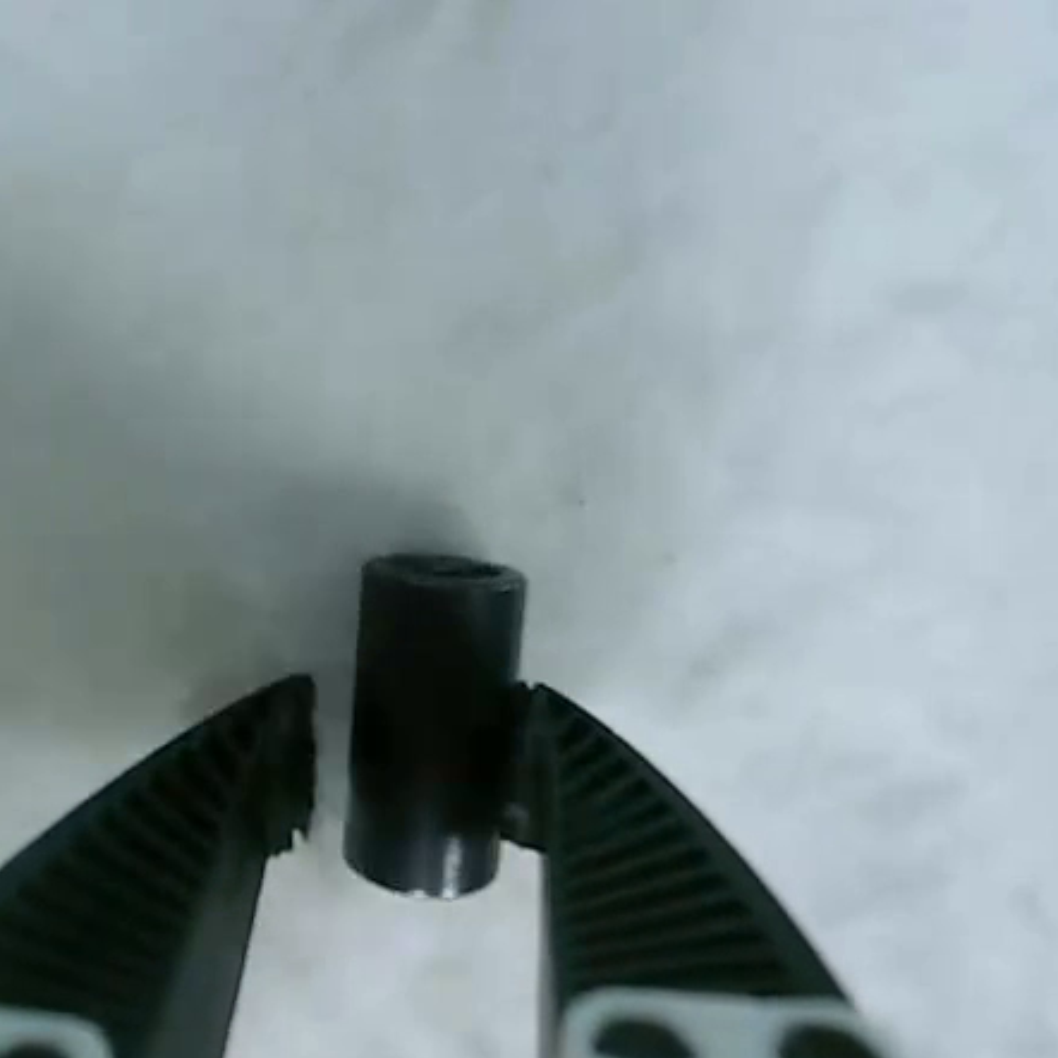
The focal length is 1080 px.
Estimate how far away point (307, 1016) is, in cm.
15.1
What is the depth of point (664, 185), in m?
0.14
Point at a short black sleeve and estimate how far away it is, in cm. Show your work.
Location: (434, 704)
Endpoints: (353, 720), (513, 731)
Size in pixels = √((513 - 353)² + (731 - 720)²) = 160 px
Physical size ≈ 1.8 cm
Depth = focal length × physical size / size in pixels = 1080 × 1.8 / 160 = 12.2 cm
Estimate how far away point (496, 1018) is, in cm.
15.6
